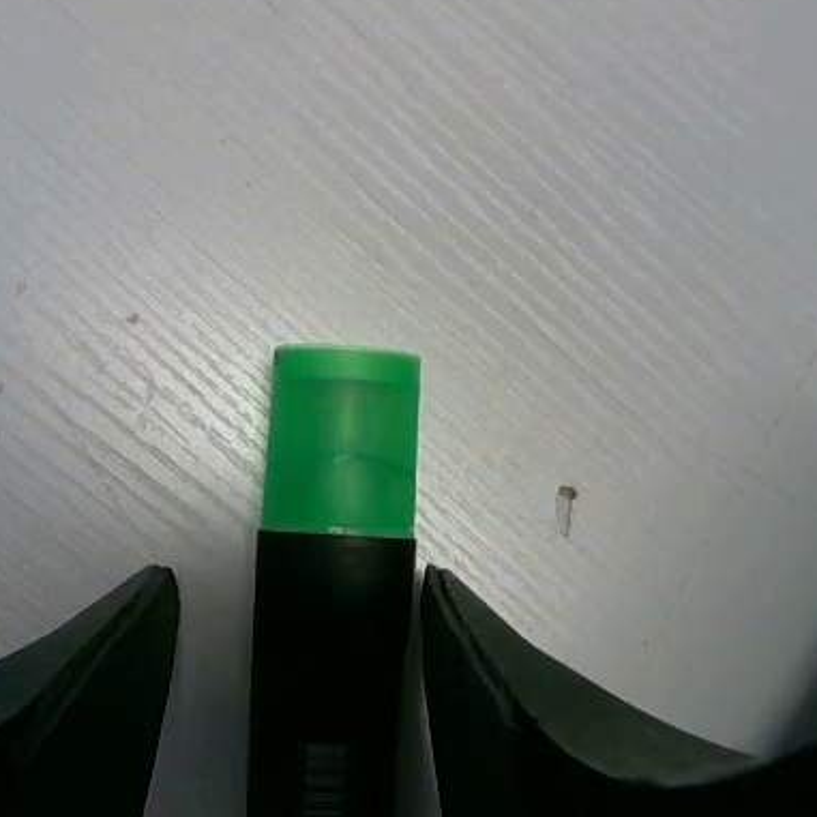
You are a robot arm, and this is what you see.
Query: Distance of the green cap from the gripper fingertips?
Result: 34 mm
